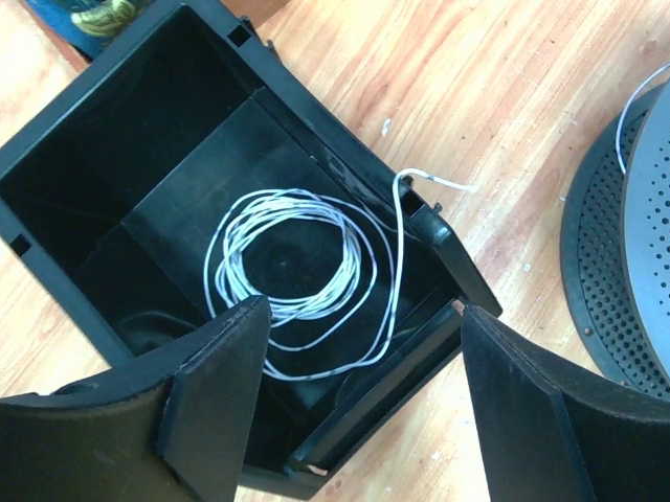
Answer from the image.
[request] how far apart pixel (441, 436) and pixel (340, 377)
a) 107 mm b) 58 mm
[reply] b)
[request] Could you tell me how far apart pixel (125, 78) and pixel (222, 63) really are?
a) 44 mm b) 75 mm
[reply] a)
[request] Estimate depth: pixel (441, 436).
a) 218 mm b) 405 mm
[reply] a)
